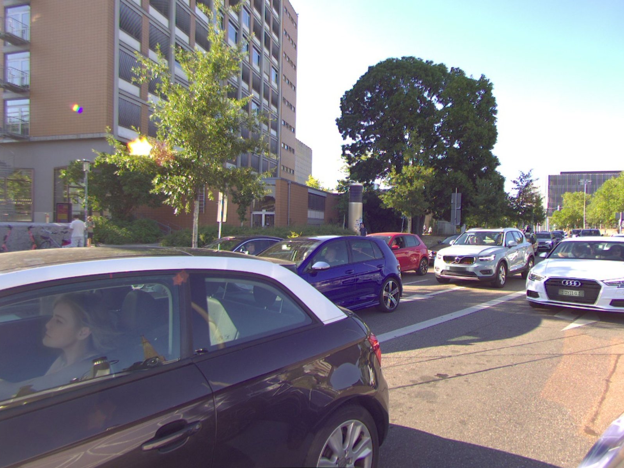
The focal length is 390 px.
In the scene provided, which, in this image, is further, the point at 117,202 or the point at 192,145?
the point at 117,202

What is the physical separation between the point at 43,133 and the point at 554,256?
35058mm

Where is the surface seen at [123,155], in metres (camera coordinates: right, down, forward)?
(-4.91, -1.96, 10.07)

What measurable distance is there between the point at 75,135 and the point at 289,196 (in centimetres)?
1676

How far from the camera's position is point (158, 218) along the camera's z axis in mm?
32185

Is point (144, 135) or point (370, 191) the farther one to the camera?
point (370, 191)

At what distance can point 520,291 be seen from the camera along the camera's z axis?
9.39 metres

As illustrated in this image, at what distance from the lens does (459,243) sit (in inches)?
446

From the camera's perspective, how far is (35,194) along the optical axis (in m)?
31.0

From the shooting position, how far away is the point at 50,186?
3056 centimetres

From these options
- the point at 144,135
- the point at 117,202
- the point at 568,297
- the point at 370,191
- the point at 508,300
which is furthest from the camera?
the point at 370,191

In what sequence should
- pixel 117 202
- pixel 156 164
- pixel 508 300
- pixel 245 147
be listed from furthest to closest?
pixel 117 202 > pixel 245 147 > pixel 156 164 > pixel 508 300

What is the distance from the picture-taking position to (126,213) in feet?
108

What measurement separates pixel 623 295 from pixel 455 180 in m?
30.8

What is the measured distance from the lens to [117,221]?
2681 cm

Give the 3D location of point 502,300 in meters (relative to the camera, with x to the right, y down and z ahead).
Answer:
(4.08, 1.36, 8.26)

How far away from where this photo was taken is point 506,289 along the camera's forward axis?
31.9 ft

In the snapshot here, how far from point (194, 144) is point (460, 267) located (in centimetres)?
775

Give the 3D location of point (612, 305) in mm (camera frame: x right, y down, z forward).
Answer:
(4959, 1133, 6370)

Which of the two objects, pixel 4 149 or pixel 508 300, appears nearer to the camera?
pixel 508 300

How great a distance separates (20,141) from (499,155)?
41.8m

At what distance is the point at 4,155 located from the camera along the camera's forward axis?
31.8m

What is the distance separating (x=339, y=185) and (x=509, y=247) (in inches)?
803
